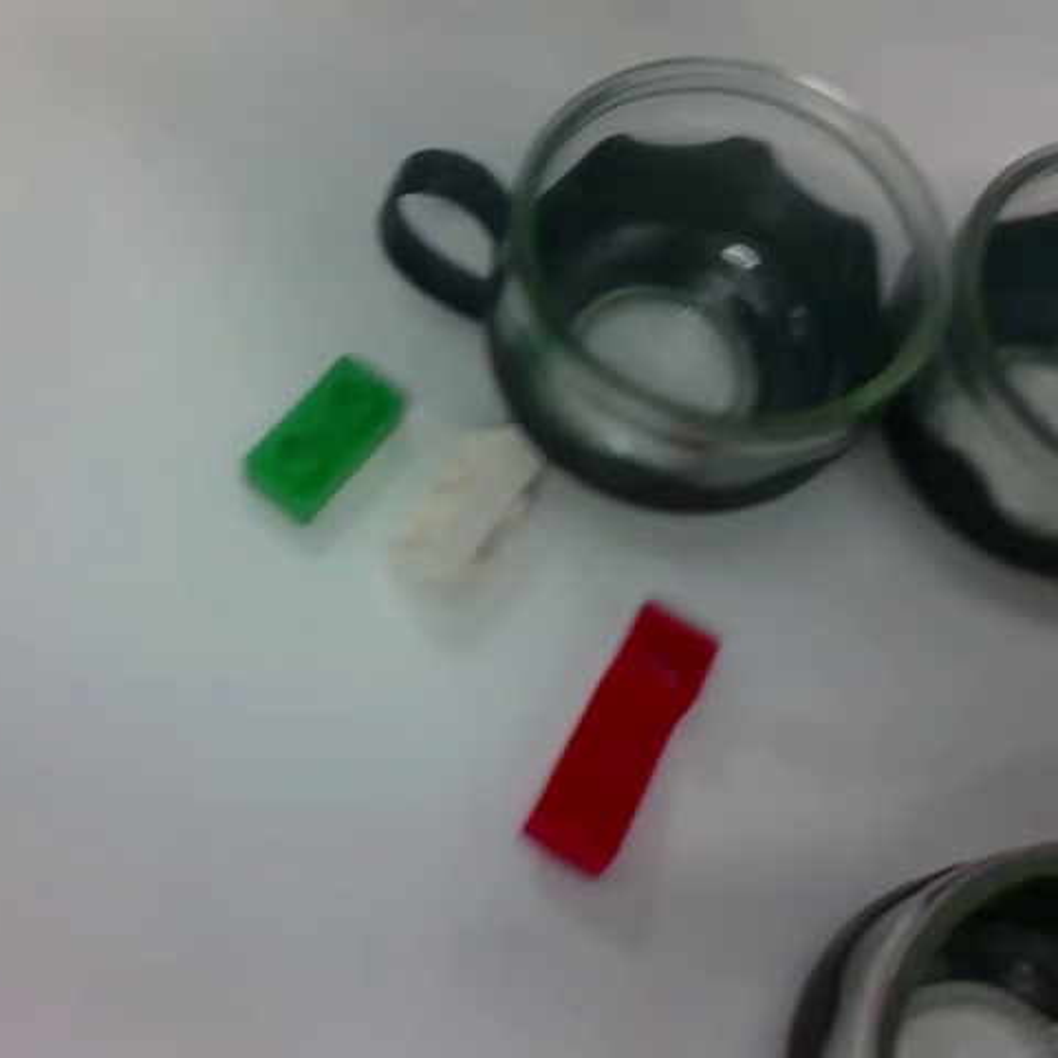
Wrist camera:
Side to side, the width of the red block near x=585, y=814 is about 15 mm.
The actual length of the green block near x=344, y=417 is close to 33 mm.
Side to side, the width of the green block near x=344, y=417 is about 18 mm.
The longest visible dimension of the red block near x=585, y=814 is 50 mm.
